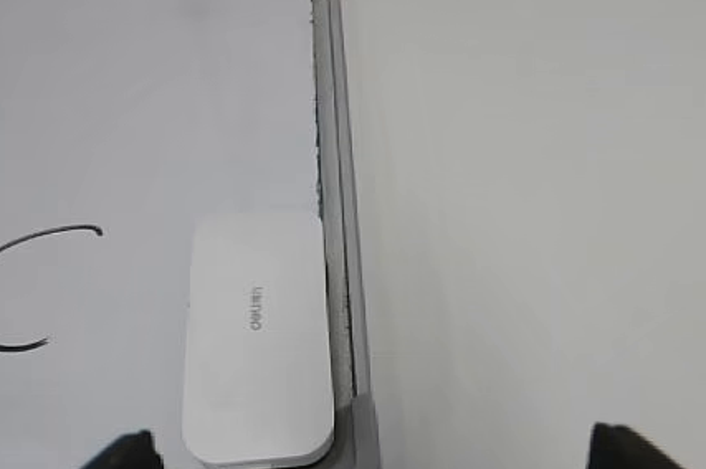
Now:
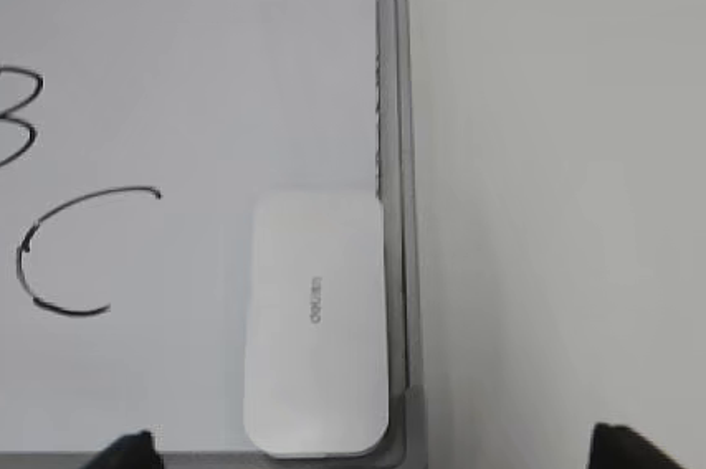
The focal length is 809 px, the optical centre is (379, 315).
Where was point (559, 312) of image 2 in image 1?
[508, 320]
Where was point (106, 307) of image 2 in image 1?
[43, 341]
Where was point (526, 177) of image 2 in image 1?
[468, 198]
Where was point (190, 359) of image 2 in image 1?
[130, 385]
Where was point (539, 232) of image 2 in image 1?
[484, 246]
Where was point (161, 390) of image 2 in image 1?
[99, 418]
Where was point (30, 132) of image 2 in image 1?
out of view
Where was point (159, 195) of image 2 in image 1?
[99, 232]
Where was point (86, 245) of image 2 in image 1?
[24, 282]
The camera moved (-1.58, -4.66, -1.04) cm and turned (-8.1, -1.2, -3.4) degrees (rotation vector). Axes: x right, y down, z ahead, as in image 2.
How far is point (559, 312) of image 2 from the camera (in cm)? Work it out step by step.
In image 1: (508, 320)
Lens distortion: small
Without the rotation = (508, 320) rotated by (8.1, 1.2, 3.4) degrees = (530, 213)
Parallax in y = 213 − 312 = -99 px
Pixels from centre = 213 − 315 = -102 px
Depth = (focal length × move down − pixels from centre × move ahead) / parallax = (809 × (-4.66) − (-102) × (-1.04)) / (-99) = (-3769.94 − 106.08) / (-99) = -3876.02 / (-99) = 39.2 cm
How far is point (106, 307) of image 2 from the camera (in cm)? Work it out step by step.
In image 1: (43, 341)
Lens distortion: small
Without the rotation = (43, 341) rotated by (8.1, 1.2, 3.4) degrees = (63, 207)
Parallax in y = 207 − 307 = -100 px
Pixels from centre = 207 − 315 = -108 px
Depth = (focal length × move down − pixels from centre × move ahead) / parallax = (809 × (-4.66) − (-108) × (-1.04)) / (-100) = (-3769.94 − 112.32) / (-100) = -3882.26 / (-100) = 38.8 cm
